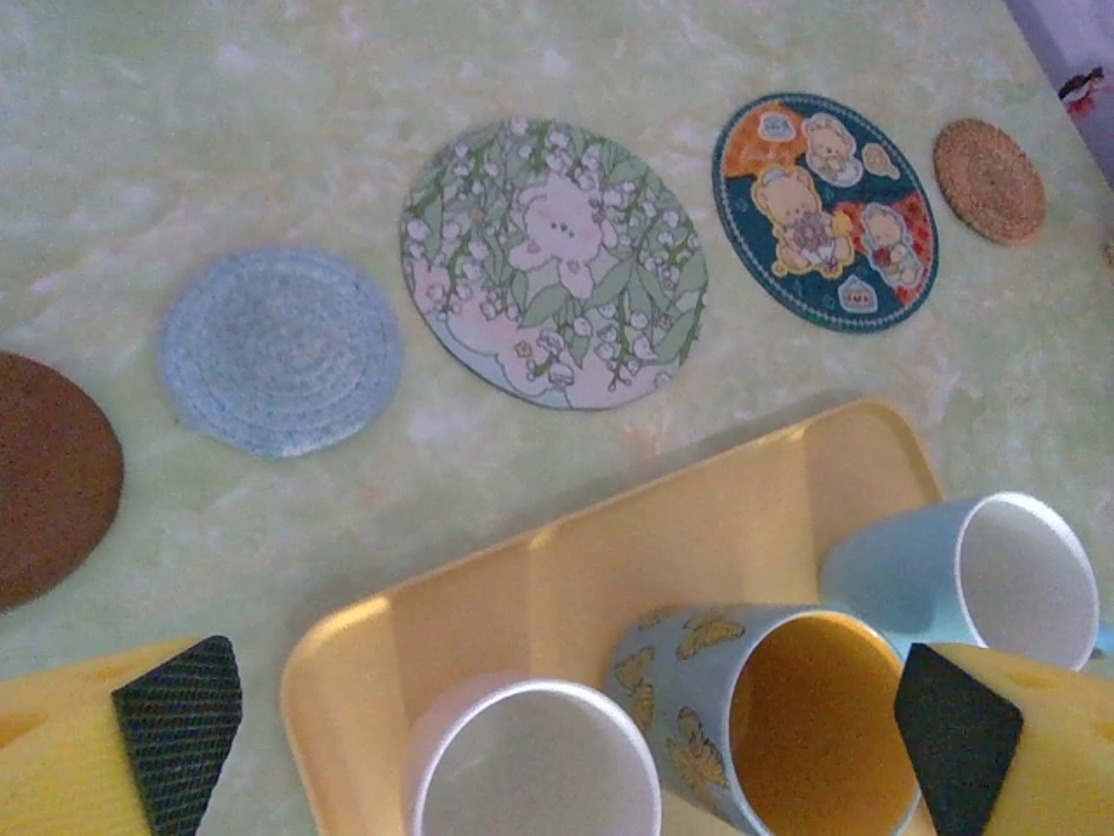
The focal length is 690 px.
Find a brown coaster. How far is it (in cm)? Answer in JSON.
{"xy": [60, 448], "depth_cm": 27.7}
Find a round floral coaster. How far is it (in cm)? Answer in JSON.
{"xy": [554, 270], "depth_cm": 38.4}
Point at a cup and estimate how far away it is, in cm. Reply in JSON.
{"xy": [512, 753], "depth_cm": 30.4}
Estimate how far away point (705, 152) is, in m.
0.45
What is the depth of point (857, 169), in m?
0.48
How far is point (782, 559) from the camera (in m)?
0.38
